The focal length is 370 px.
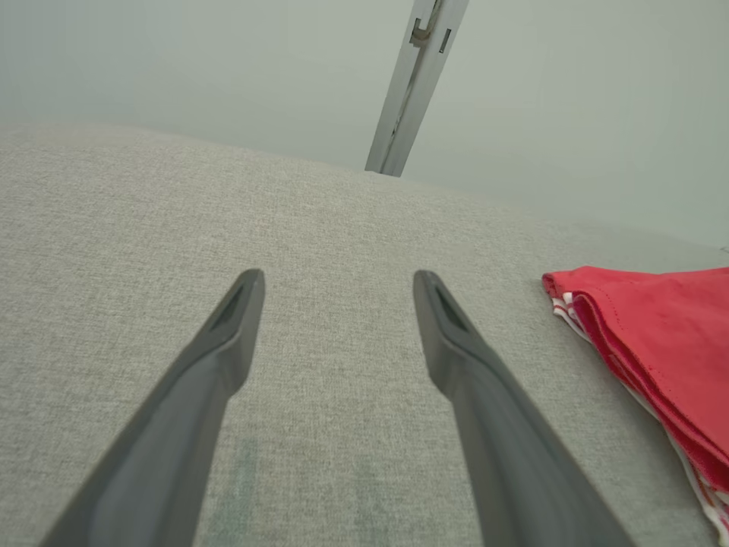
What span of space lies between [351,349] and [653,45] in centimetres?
80.8

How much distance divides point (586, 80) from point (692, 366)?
2.048 feet

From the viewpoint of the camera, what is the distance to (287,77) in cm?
57.9

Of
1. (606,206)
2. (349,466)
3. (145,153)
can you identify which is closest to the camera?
(349,466)

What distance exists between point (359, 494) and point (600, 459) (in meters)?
0.13

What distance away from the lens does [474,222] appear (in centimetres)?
35.5

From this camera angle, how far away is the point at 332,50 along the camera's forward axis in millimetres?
565

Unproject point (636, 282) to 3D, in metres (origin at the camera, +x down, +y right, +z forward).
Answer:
(0.006, 0.196, 0.277)

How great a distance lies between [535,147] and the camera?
736mm

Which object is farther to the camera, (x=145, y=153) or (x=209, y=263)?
(x=145, y=153)

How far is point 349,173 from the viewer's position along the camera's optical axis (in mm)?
382

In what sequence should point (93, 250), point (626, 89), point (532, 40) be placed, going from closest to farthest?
point (93, 250), point (532, 40), point (626, 89)

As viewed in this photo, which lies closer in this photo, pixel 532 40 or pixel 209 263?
pixel 209 263

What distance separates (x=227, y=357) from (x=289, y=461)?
0.317ft

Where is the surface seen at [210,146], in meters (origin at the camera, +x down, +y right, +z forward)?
(-0.129, -0.153, 0.351)

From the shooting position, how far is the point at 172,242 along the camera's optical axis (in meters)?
0.22

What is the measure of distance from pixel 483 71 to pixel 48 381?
709mm

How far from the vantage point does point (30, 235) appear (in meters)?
0.19

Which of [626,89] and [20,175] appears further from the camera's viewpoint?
[626,89]

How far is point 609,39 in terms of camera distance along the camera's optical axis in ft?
2.05

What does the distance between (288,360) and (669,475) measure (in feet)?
0.68

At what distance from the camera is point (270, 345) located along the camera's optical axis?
187 mm

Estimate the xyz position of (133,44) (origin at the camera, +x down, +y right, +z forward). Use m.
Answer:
(-0.351, -0.351, 0.506)
